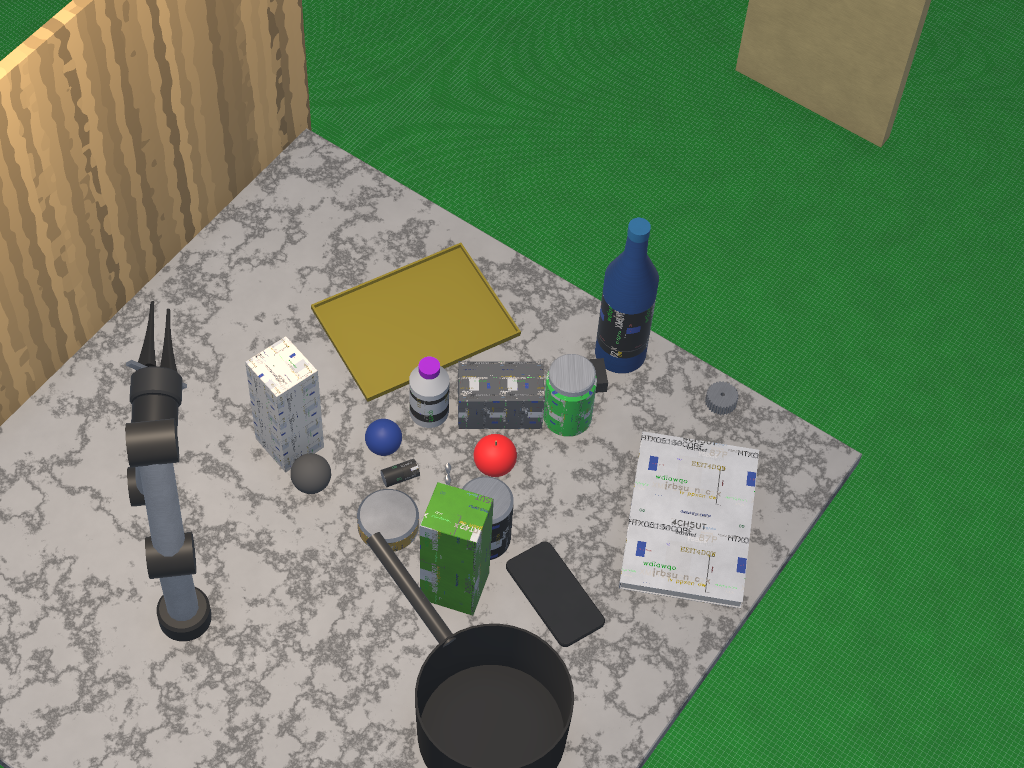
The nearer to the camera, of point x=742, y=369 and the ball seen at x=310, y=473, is the ball seen at x=310, y=473.
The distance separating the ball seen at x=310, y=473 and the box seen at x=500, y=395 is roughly 0.3 metres.
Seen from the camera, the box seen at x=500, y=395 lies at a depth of 2.7 metres.
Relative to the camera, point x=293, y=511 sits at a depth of 2.7 metres.
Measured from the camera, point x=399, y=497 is 2.7 metres away.
